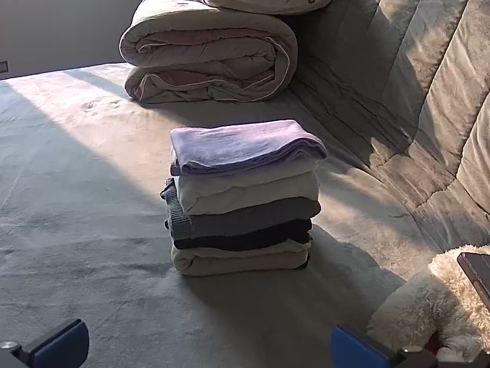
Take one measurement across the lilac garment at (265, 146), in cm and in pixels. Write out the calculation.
Real span ≈ 17.3 cm
Endpoints: (174, 153), (321, 142)
Apparent span = √((321 − 174)² + (153 − 142)²) = 147 px
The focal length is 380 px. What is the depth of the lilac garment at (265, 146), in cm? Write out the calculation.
Depth = focal length × real span ÷ apparent span = 380 × 17.3 ÷ 147 = 44.7 cm
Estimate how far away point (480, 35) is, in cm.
46.7
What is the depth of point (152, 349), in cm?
42.0
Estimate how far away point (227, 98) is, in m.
1.039
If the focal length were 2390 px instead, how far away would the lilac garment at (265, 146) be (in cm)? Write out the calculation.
Depth = focal length × real span ÷ apparent span = 2390 × 17.3 ÷ 147 = 281.3 cm
